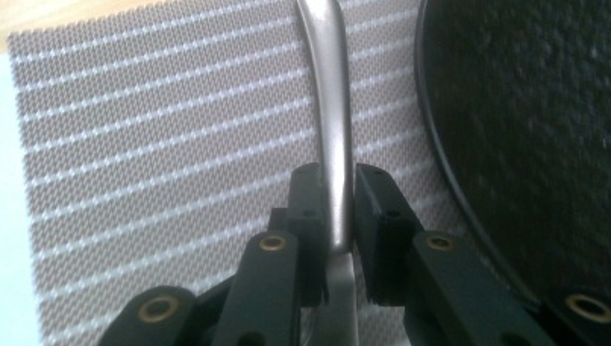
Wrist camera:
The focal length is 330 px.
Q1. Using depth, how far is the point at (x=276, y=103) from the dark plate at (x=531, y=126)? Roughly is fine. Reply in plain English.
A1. roughly 9 centimeters

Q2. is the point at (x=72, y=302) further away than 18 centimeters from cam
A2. No.

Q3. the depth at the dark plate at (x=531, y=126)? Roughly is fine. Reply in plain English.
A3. Roughly 11 centimeters.

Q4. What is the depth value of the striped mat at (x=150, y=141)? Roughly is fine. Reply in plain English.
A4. It's 12 centimeters away.

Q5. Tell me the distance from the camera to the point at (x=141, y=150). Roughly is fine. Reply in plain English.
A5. Roughly 12 centimeters.

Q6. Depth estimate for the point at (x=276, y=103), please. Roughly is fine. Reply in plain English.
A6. Approximately 12 centimeters.

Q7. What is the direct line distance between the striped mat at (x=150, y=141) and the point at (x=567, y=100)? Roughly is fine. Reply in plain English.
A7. Somewhere around 15 centimeters.

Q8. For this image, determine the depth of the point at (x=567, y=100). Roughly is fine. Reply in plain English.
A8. Somewhere near 11 centimeters.

